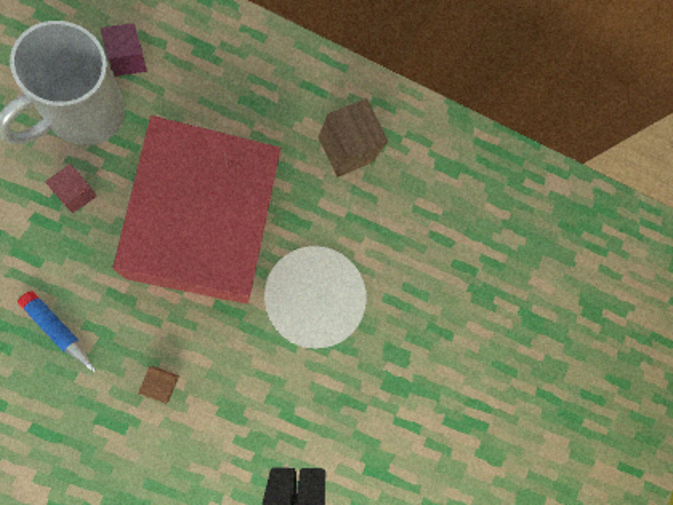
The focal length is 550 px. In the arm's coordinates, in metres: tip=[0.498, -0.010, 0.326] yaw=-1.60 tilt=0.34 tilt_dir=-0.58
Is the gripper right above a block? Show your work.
Block: pixel (159, 383)
Going straight down, the gripper lands at: (253, 408)
Offset right in the image ≈ -0.080 m
Offset up in the image ≈ 0.021 m
Image right, in the arm's axes = (cos(yaw), sin(yaw)) = (cos(-1.60), sin(-1.60)) = (-0.029, -1.000)
Image up, in the arm's axes = (-sin(yaw), cos(yaw)) = (1.000, -0.029)
Move = offset right × image right + offset up × image up = -0.080 × (-0.029, -1.000) + 0.021 × (1.000, -0.029) = (0.023, 0.079) m
New position = tip + move = (0.498, -0.010) + (0.023, 0.079) = (0.521, 0.069) m
Length of the move = √(0.023² + 0.079²) = 0.082 m
Lined up (within 0.02 m)? 0.082 ≥ 0.02, so no
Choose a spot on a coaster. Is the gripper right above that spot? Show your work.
Coaster: pixel (314, 297)
Going straight down, the gripper lands at: (253, 408)
Offset right in the image ≈ 0.053 m
Offset up in the image ≈ 0.103 m
Image right, in the arm's axes = (cos(yaw), sin(yaw)) = (cos(-1.60), sin(-1.60)) = (-0.029, -1.000)
Image up, in the arm's axes = (-sin(yaw), cos(yaw)) = (1.000, -0.029)
Move = offset right × image right + offset up × image up = 0.053 × (-0.029, -1.000) + 0.103 × (1.000, -0.029) = (0.101, -0.056) m
New position = tip + move = (0.498, -0.010) + (0.101, -0.056) = (0.599, -0.066) m
Length of the move = √(0.101² + (-0.056)²) = 0.115 m
Lined up (within 0.02 m)? 0.115 ≥ 0.02, so no
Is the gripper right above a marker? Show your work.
Marker: pixel (53, 327)
Going straight down, the gripper lands at: (253, 408)
Offset right in the image ≈ -0.169 m
Offset up in the image ≈ 0.066 m
Image right, in the arm's axes = (cos(yaw), sin(yaw)) = (cos(-1.60), sin(-1.60)) = (-0.029, -1.000)
Image up, in the arm's axes = (-sin(yaw), cos(yaw)) = (1.000, -0.029)
Move = offset right × image right + offset up × image up = -0.169 × (-0.029, -1.000) + 0.066 × (1.000, -0.029) = (0.071, 0.167) m
New position = tip + move = (0.498, -0.010) + (0.071, 0.167) = (0.569, 0.157) m
Length of the move = √(0.071² + 0.167²) = 0.181 m
Lined up (within 0.02 m)? 0.181 ≥ 0.02, so no
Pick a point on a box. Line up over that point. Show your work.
Box: pixel (197, 210)
Going straight down, the gripper lands at: (253, 408)
Offset right in the image ≈ -0.053 m
Offset up in the image ≈ 0.163 m
Image right, in the arm's axes = (cos(yaw), sin(yaw)) = (cos(-1.60), sin(-1.60)) = (-0.029, -1.000)
Image up, in the arm's axes = (-sin(yaw), cos(yaw)) = (1.000, -0.029)
Move = offset right × image right + offset up × image up = -0.053 × (-0.029, -1.000) + 0.163 × (1.000, -0.029) = (0.165, 0.048) m
New position = tip + move = (0.498, -0.010) + (0.165, 0.048) = (0.663, 0.038) m
Length of the move = √(0.165² + 0.048²) = 0.172 m
Lined up already (within 0.02 m)? 0.172 ≥ 0.02, so no
